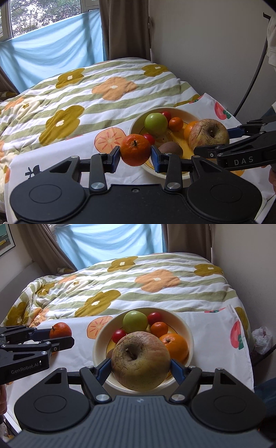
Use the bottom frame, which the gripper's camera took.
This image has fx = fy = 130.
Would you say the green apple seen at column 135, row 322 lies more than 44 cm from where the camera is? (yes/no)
No.
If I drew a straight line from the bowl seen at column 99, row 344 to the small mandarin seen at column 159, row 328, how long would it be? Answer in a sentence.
The small mandarin seen at column 159, row 328 lies at a distance from the bowl seen at column 99, row 344 of about 13.2 cm.
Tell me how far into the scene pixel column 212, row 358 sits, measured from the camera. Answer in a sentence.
By my estimate, pixel column 212, row 358 is 22.6 cm from the camera.
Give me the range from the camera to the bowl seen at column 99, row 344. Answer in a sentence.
The distance between the lens and the bowl seen at column 99, row 344 is 26.7 cm.
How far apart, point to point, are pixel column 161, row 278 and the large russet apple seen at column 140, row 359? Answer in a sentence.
The 3D distance between pixel column 161, row 278 and the large russet apple seen at column 140, row 359 comes to 77.5 cm.
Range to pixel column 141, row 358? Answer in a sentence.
Pixel column 141, row 358 lies at roughly 11.6 cm from the camera.
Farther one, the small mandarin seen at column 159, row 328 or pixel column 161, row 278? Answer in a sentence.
Of the small mandarin seen at column 159, row 328 and pixel column 161, row 278, the camera is farther from pixel column 161, row 278.
